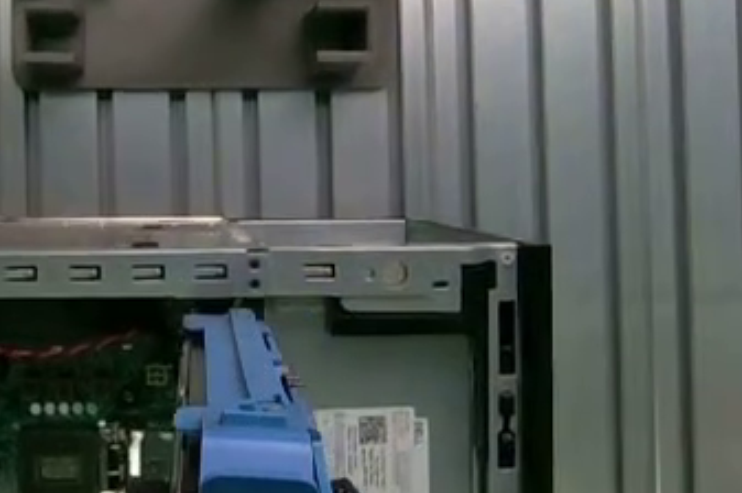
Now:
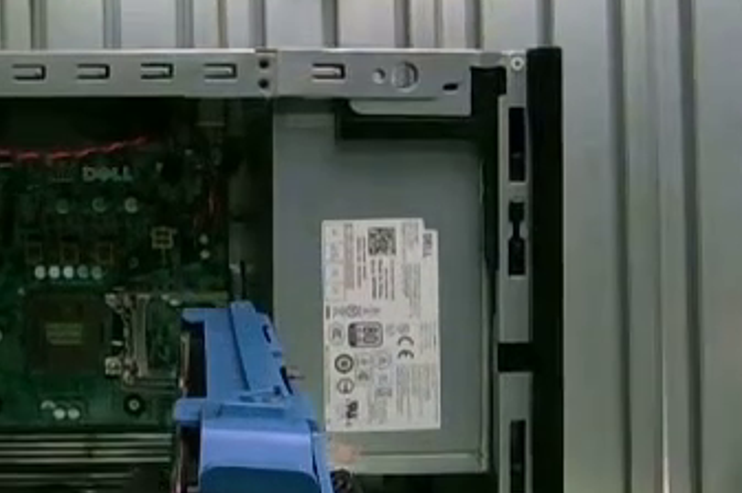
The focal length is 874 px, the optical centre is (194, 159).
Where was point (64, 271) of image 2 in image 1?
[60, 408]
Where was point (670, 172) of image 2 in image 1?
[663, 299]
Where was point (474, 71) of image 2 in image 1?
[464, 268]
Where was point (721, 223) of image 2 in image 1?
[714, 349]
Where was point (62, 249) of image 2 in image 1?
[57, 386]
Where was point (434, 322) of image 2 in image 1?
out of view
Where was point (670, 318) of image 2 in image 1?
[663, 443]
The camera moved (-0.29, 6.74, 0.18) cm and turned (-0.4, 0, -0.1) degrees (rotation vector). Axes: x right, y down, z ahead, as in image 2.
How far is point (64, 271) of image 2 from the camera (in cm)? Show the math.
Same point in image 1: (60, 408)
Lens distortion: small
Without the rotation = (60, 408) rotated by (0.4, 0, 0.1) degrees = (60, 401)
Parallax in y = 401 - 271 = 130 px
Pixels from centre = 401 - 159 = 242 px
Depth = (focal length · move down - pixels from centre · move ahead) / parallax = (874 · 6.74 - 242 · 0.18) / 130 = (5890.76 - 43.56) / 130 = 5847.2 / 130 = 45.0 cm
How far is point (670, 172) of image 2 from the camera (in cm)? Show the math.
Same point in image 1: (663, 299)
Lens distortion: small
Without the rotation = (663, 299) rotated by (0.4, 0, 0.1) degrees = (662, 294)
Parallax in y = 294 - 172 = 122 px
Pixels from centre = 294 - 159 = 135 px
Depth = (focal length · move down - pixels from centre · move ahead) / parallax = (874 · 6.74 - 135 · 0.18) / 122 = (5890.76 - 24.3) / 122 = 5866.46 / 122 = 48.1 cm
